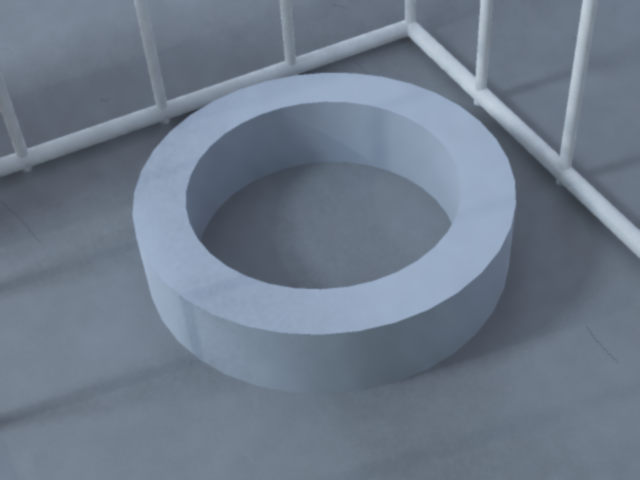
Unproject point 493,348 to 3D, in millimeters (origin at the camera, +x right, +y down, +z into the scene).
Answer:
(46, 29, 269)

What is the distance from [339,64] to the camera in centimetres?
36.2

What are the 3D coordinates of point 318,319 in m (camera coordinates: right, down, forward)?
(0.000, 0.019, 0.248)

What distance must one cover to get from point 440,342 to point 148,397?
77 mm

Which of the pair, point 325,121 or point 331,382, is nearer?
point 331,382

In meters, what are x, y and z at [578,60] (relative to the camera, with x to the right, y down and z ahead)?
(0.071, -0.049, 0.279)

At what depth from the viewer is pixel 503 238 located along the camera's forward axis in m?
0.26

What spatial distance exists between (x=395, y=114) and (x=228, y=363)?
0.302 ft

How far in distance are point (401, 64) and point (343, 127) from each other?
57 millimetres

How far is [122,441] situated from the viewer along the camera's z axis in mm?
255

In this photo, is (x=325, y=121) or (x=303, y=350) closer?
(x=303, y=350)

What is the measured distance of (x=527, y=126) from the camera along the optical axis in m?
0.32

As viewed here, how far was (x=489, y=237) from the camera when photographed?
264 millimetres

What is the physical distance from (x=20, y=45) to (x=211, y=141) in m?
0.12

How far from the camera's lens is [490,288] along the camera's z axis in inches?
10.53

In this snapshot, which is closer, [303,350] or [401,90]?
[303,350]

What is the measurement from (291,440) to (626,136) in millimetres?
153

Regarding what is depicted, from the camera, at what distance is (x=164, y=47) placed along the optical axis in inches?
14.77

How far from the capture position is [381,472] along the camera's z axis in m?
0.24

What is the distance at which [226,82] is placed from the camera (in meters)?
0.35
